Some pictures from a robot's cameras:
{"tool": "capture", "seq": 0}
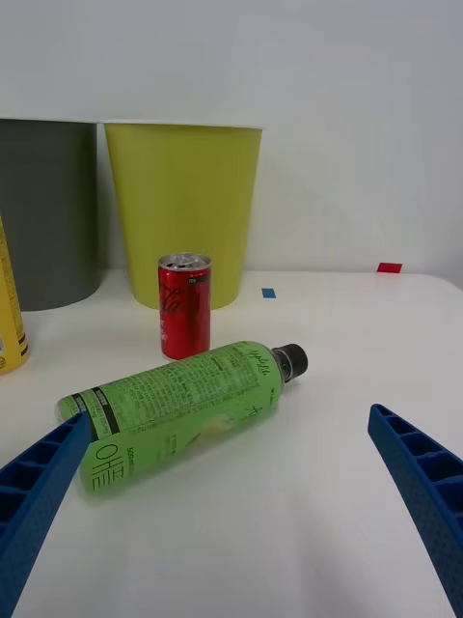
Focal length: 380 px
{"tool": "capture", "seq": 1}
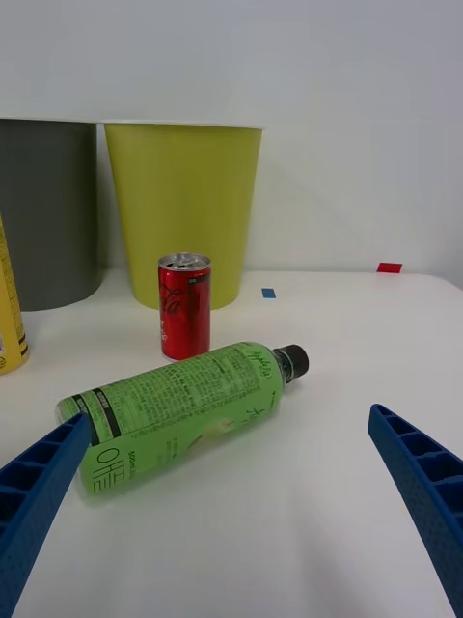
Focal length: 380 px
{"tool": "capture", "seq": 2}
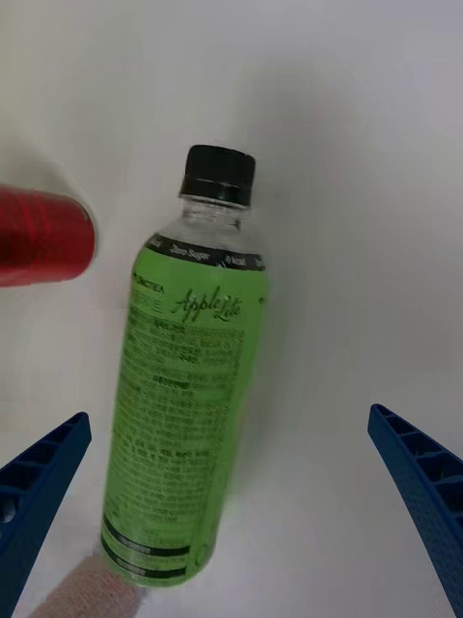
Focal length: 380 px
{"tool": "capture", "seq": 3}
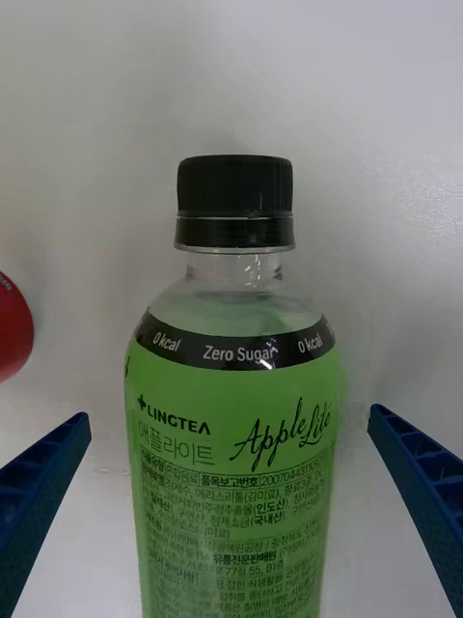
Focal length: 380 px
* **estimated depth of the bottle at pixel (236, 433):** 0.086 metres.
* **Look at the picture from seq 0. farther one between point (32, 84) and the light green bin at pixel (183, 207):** Point (32, 84).
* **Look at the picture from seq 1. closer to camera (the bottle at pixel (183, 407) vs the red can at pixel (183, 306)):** The bottle.
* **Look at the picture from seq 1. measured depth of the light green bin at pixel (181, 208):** 0.435 metres.
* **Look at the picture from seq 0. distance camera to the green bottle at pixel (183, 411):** 0.254 metres.
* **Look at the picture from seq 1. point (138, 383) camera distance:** 0.256 metres.
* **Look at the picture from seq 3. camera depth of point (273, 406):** 0.086 metres.
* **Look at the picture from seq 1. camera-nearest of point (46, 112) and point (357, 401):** Point (357, 401).
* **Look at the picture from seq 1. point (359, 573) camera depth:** 0.210 metres.
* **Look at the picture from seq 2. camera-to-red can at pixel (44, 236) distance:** 0.193 metres.
